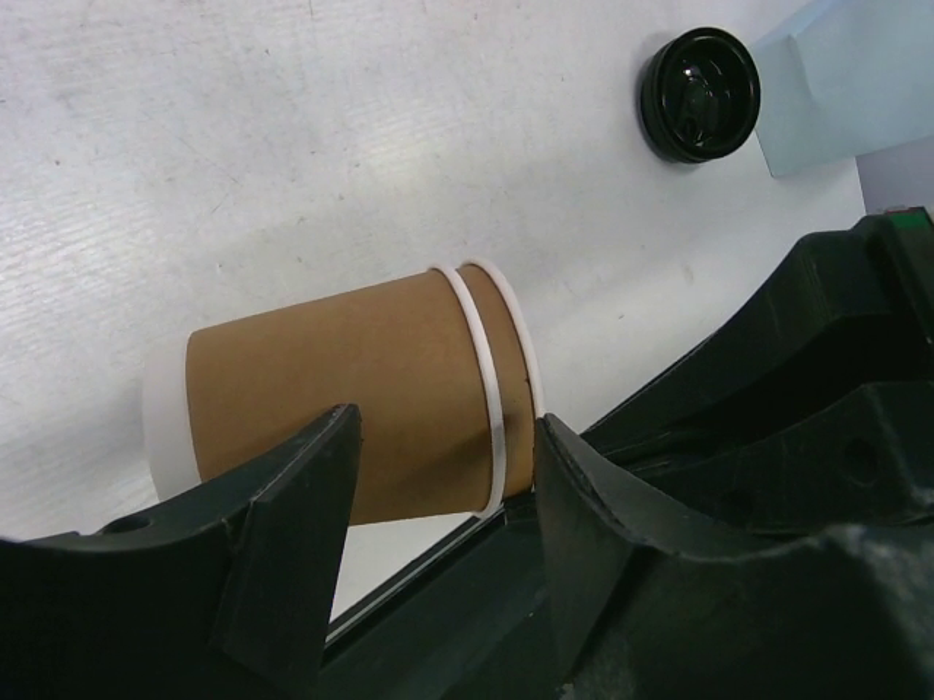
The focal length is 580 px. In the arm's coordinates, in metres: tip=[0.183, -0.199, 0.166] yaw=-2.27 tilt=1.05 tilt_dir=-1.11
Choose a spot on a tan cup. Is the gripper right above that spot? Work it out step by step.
Tan cup: at (387, 349)
Spot straight below the gripper: (424, 419)
Offset right in the image ≈ -0.008 m
Offset up in the image ≈ 0.020 m
Image right, in the arm's axes = (cos(yaw), sin(yaw)) = (cos(-2.27), sin(-2.27)) = (-0.644, -0.765)
Image up, in the arm's axes = (-sin(yaw), cos(yaw)) = (0.765, -0.644)
Move = offset right × image right + offset up × image up = -0.008 × (-0.644, -0.765) + 0.020 × (0.765, -0.644) = (0.020, -0.007) m
Target = tip + move = (0.183, -0.199) + (0.020, -0.007) = (0.203, -0.206) m
Distance to move = √(0.020² + (-0.007)²) = 0.021 m
Lined up (within 0.02 m)? 0.021 ≥ 0.02, so no
